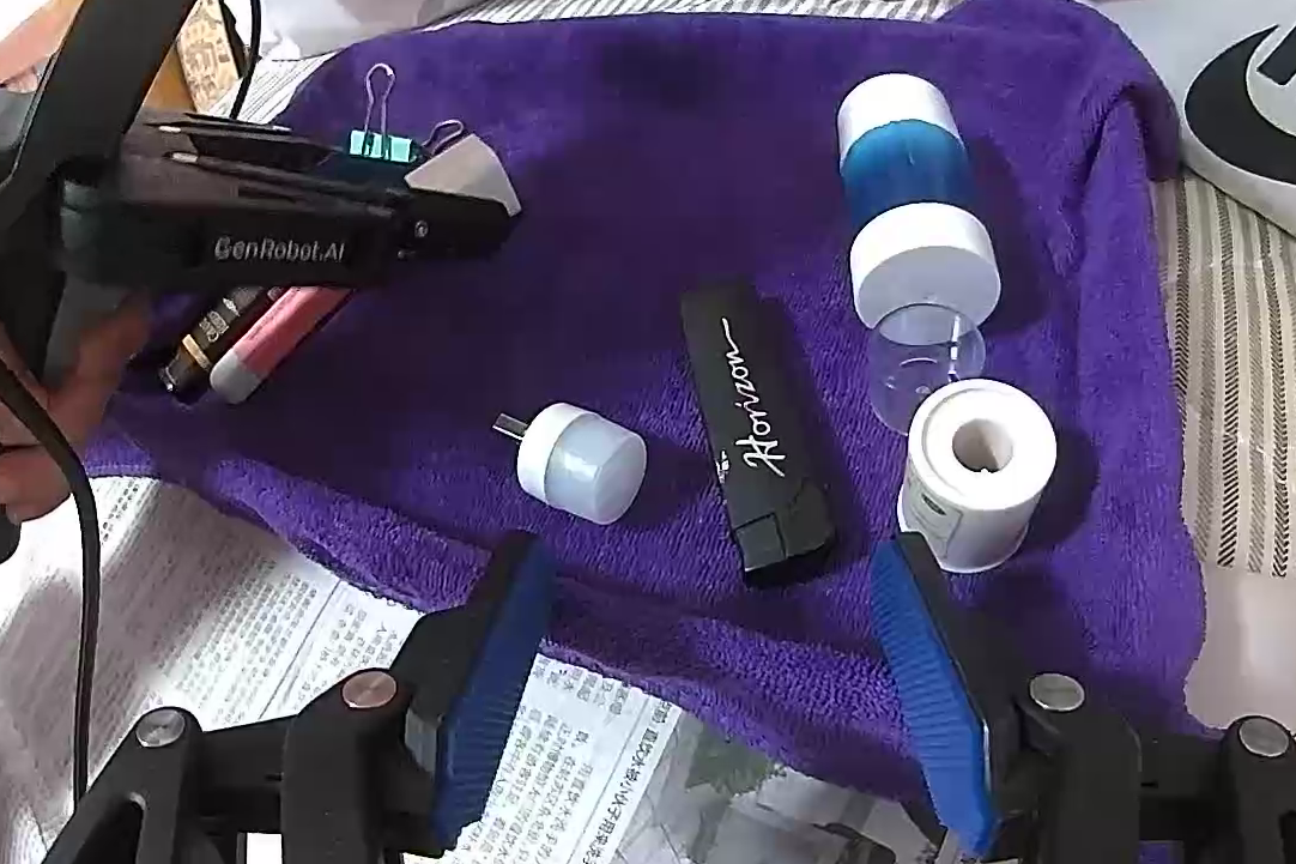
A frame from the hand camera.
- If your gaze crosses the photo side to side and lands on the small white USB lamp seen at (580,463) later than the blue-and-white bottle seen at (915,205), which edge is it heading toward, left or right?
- left
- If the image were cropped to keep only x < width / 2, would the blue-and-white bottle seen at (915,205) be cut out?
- yes
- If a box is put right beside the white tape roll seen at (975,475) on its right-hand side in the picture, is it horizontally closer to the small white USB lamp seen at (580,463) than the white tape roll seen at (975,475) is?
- no
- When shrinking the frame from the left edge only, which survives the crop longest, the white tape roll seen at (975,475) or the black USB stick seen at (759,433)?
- the white tape roll
